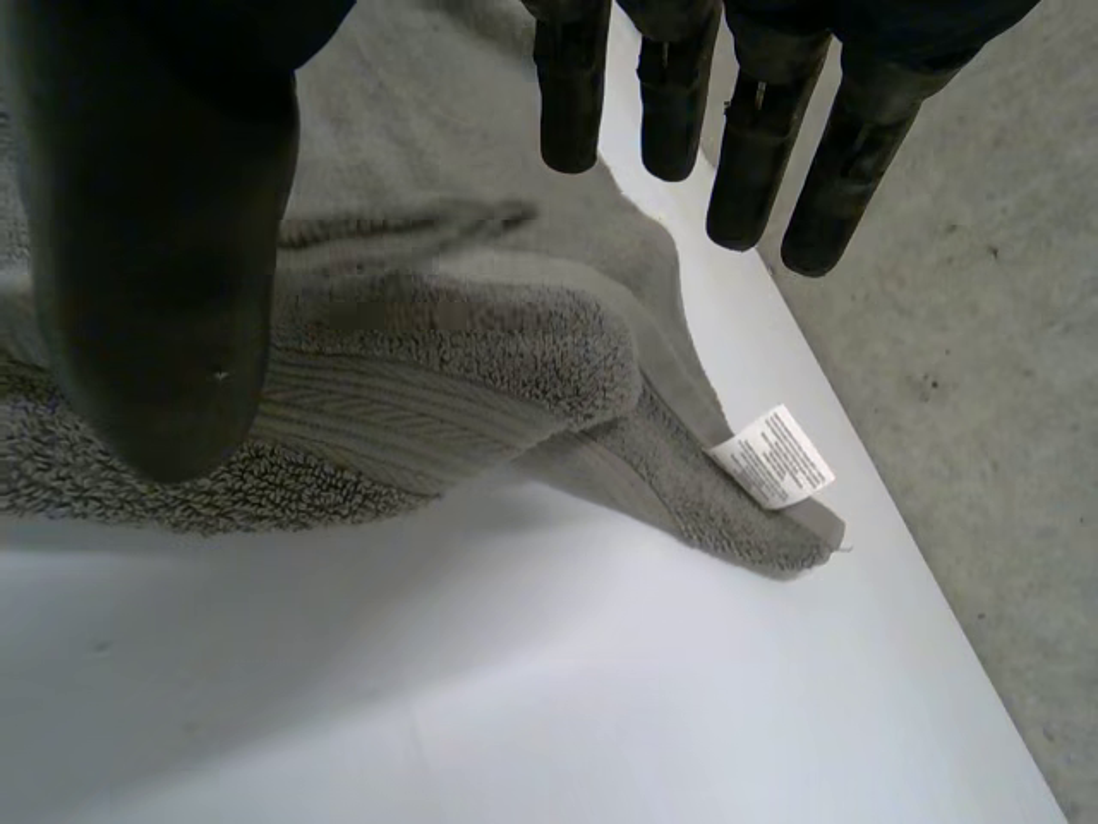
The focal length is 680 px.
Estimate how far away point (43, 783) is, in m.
0.125
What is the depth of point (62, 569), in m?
0.142
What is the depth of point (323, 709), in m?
0.165
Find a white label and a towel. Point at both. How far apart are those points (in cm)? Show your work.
White label: pixel (772, 459), depth ≈ 30.8 cm
Towel: pixel (477, 316), depth ≈ 21.2 cm
Gap in the image plane ≈ 13.6 cm
Depth gap = 30.8 − 21.2 = 9.6 cm
Distance = √(gap in the image plane² + depth gap²) = √(13.6² + 9.6²) = 16.6 cm
